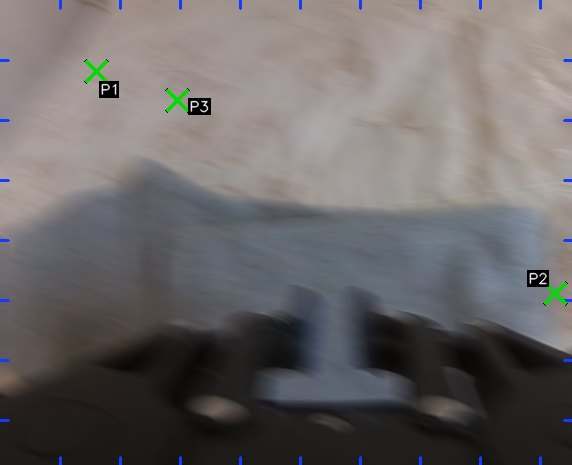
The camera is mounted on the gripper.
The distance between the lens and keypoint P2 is 179 mm.
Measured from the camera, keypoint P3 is 433 mm away.
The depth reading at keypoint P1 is 611 mm.
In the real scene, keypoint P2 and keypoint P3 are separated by 426 mm, point to point.
